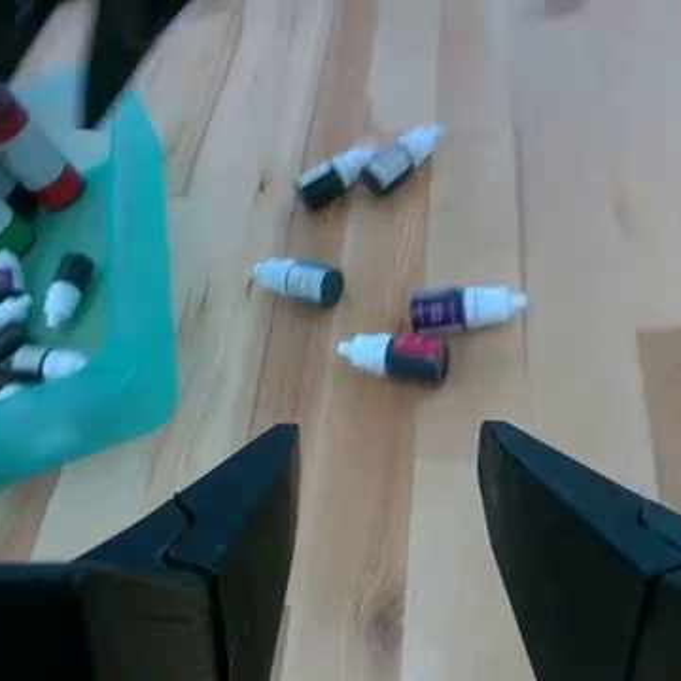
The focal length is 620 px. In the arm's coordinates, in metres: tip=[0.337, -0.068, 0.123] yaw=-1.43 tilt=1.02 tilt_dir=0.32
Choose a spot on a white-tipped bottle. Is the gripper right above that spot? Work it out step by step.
White-tipped bottle: pixel (398, 159)
Going straight down, the gripper lands at: (469, 622)
Offset right in the image ≈ -0.006 m
Offset up in the image ≈ 0.220 m
Image right, in the arm's axes = (cos(yaw), sin(yaw)) = (cos(-1.43), sin(-1.43)) = (0.140, -0.990)
Image up, in the arm's axes = (-sin(yaw), cos(yaw)) = (0.990, 0.140)
Move = offset right × image right + offset up × image up = -0.006 × (0.140, -0.990) + 0.220 × (0.990, 0.140) = (0.217, 0.037) m
New position = tip + move = (0.337, -0.068) + (0.217, 0.037) = (0.554, -0.031) m
Length of the move = √(0.217² + 0.037²) = 0.220 m
Lined up (within 0.02 m)? 0.220 ≥ 0.02, so no
